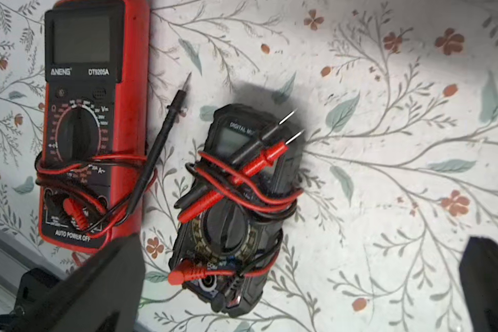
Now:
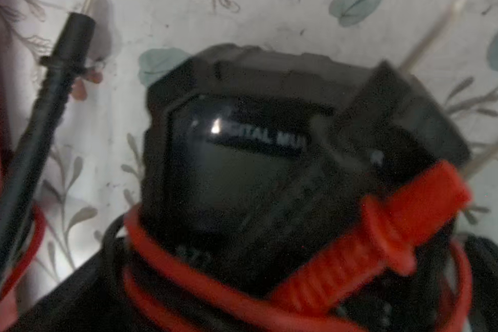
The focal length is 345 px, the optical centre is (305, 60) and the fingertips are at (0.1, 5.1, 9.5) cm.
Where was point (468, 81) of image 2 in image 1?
[318, 130]
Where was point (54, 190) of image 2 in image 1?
[161, 159]
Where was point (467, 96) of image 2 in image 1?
[318, 136]
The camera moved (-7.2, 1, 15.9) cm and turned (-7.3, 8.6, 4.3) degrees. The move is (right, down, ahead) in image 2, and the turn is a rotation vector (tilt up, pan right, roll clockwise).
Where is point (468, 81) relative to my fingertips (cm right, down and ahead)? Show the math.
In image 1: (318, 130)
Lens distortion: small
With the camera's turn undone = (318, 130) rotated by (7.3, -8.6, -4.3) degrees = (270, 86)
Shift in x = 270 - 468 = -198 px
Pixels from centre = 270 - 305 = -35 px
Depth = (focal length × move right - pixels from centre × move ahead) / shift = (345 × (-7.2) - (-35) × 15.9) / (-198) = (-2484 - (-556.5)) / (-198) = -1927.5 / (-198) = 9.7 cm
Right of the camera = (x - centre x) × depth / focal length = (468 - 305) × 9.7 / 345 = 4.6 cm
Down from the camera = (y - centre y) × depth / focal length = (81 - 60) × 9.7 / 345 = 0.6 cm
Offset = (right, down, depth) - fingertips = (4.6, 0.6, 9.7) - (0.1, 5.1, 9.5) = (4.5, -4.5, 0.2) cm
Would the fingertips close on that exact spot? no
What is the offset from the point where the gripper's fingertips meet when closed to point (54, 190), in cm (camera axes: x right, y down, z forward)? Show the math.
In image 1: (161, 159)
Lens distortion: small, but non-square pixels can throw off triangulation
Estimated depth ≈ 11.9 cm
Right of the camera ≈ -8.7 cm
Down from the camera ≈ 4.2 cm
Offset = (right, down, depth) - fingertips = (-8.7, 4.2, 11.9) - (0.1, 5.1, 9.5) = (-8.8, -0.9, 2.4) cm
Would the fingertips close on that exact spot? no
